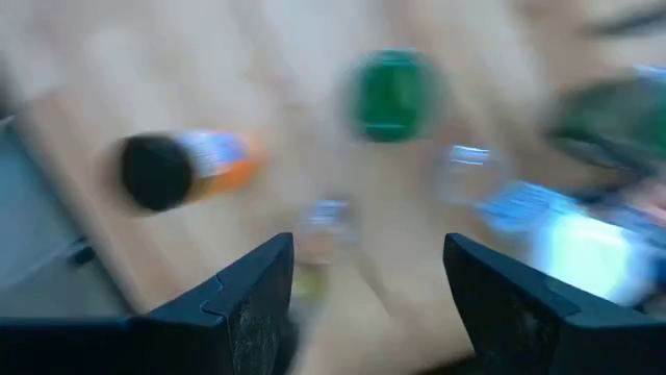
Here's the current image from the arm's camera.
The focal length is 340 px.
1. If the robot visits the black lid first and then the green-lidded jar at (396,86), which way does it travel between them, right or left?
right
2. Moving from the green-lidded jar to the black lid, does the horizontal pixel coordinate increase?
no
